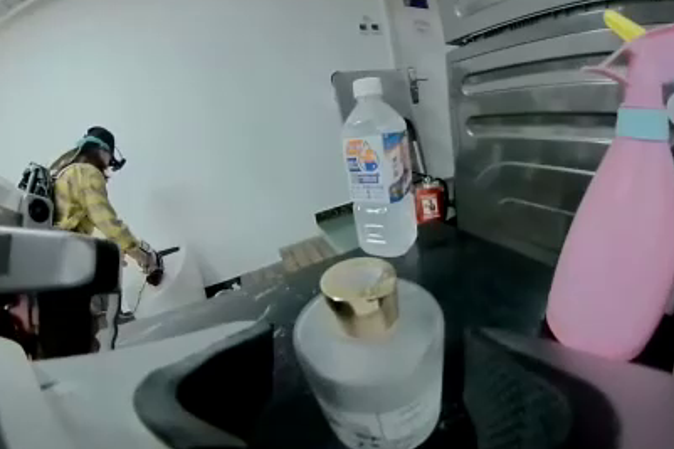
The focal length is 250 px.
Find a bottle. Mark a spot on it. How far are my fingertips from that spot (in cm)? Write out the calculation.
Where the fingertips would meet: at (350, 323), depth ≈ 10.7 cm
Bottle: at (375, 133), depth ≈ 25.6 cm
Forward = object depth − fingertip depth = 25.6 − 10.7 = 14.9 cm
Right of the fingertips ≈ 1.7 cm
Down from the fingertips ≈ -12.5 cm
Distance = √(forward² + right² + down²) = √(14.9² + 1.7² + (-12.5)²) = 19.5 cm
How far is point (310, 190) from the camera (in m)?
1.989
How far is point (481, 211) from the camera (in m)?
0.622
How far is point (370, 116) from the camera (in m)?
0.259
